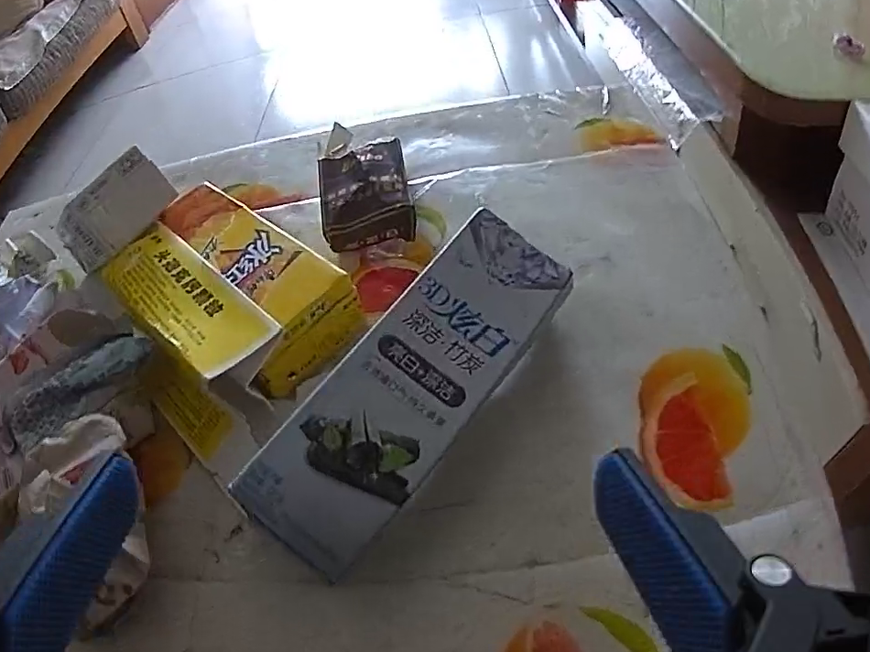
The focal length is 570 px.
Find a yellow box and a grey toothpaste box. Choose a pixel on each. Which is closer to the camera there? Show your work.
Yellow box: at (302, 293), depth ≈ 24.0 cm
Grey toothpaste box: at (378, 425), depth ≈ 18.4 cm
Comparison: 18.4 < 24.0
Closer to the camera: grey toothpaste box
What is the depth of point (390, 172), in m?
0.296
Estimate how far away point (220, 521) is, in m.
0.218
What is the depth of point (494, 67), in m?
1.276
